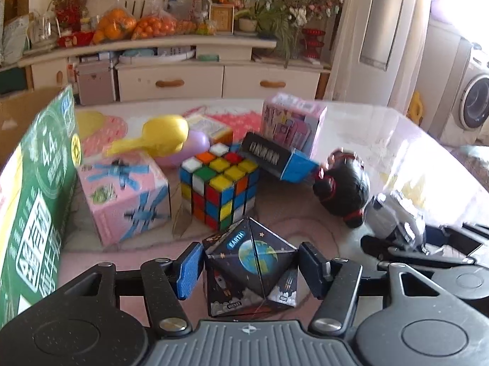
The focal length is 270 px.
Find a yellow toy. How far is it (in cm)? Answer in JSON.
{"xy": [160, 137], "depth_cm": 21.0}
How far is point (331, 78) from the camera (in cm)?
132.6
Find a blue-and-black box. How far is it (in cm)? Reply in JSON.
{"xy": [281, 162], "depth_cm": 19.2}
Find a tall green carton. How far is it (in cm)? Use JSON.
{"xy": [36, 187], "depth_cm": 14.5}
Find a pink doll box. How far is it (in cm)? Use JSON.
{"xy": [295, 127], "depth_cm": 26.6}
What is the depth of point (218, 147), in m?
0.226
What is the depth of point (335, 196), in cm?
21.4
